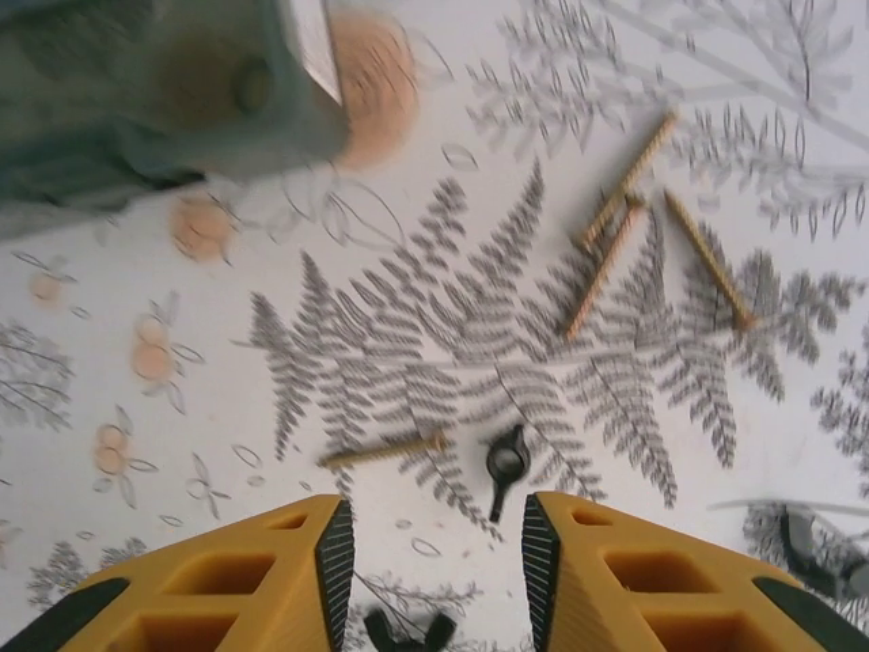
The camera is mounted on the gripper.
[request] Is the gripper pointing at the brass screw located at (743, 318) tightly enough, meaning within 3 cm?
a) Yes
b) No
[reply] b
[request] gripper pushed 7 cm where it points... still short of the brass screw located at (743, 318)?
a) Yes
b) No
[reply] b
